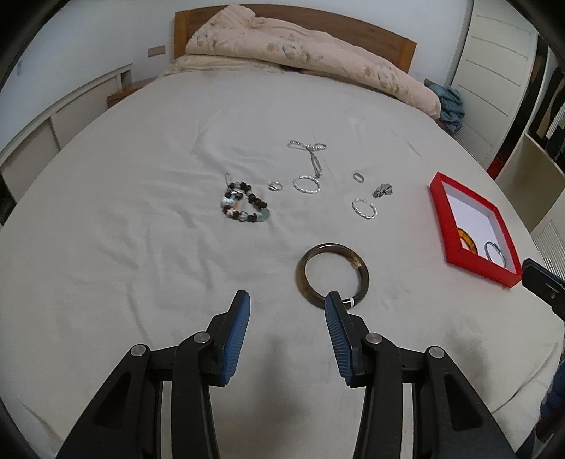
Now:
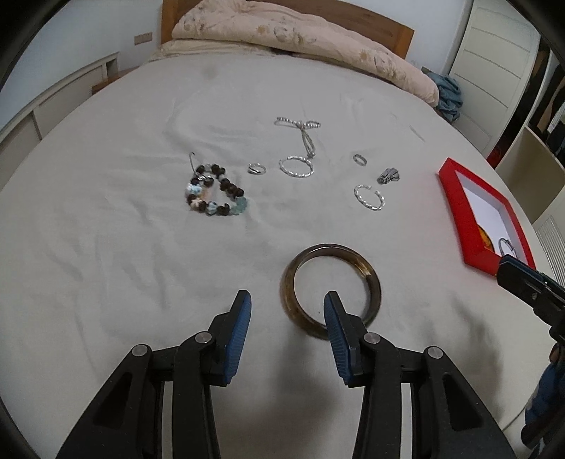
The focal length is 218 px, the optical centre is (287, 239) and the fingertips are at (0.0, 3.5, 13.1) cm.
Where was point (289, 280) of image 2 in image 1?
[302, 268]
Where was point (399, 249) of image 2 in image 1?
[387, 249]
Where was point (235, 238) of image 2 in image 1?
[262, 238]
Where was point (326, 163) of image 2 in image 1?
[331, 181]
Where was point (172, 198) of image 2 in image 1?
[210, 207]
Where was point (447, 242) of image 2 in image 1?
[432, 245]
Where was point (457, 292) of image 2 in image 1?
[441, 289]
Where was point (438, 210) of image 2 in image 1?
[426, 218]
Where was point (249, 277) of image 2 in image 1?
[273, 266]
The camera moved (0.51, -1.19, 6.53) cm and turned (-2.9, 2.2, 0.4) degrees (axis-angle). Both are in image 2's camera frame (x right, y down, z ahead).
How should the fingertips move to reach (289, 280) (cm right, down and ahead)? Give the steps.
In image 1: (302, 268)
Lens distortion: small
Corrected for the turn = (302, 268) rotated by (2.9, -2.2, -0.4) degrees = (294, 257)
Parallax in y = 257 - 280 = -23 px
Pixels from centre = 257 - 239 = 18 px
Depth = (focal length × move down - pixels from centre × move ahead) / parallax = (218 × (-1.19) - 18 × 6.53) / (-23) = (-259.42 - 117.54) / (-23) = -376.96 / (-23) = 16.4 cm
Right of the camera = (x - centre x) × depth / focal length = (289 - 287) × 16.4 / 218 = 0.2 cm
Down from the camera = (y - centre y) × depth / focal length = (280 - 239) × 16.4 / 218 = 3.1 cm
From the fingertips = (right, down, depth) - fingertips = (0.2, 3.1, 16.4) - (0.0, 3.5, 13.1) = (0.2, -0.4, 3.3) cm
Would closing now pinch that exact spot? no
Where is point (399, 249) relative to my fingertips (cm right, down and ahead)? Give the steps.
In image 1: (387, 249)
Lens distortion: too large to triangulate
Depth ≈ 19.9 cm
Right of the camera ≈ 11.3 cm
Down from the camera ≈ 1.0 cm
From the fingertips = (right, down, depth) - fingertips = (11.3, 1.0, 19.9) - (0.0, 3.5, 13.1) = (11.3, -2.5, 6.8) cm
Would closing now pinch that exact spot? no
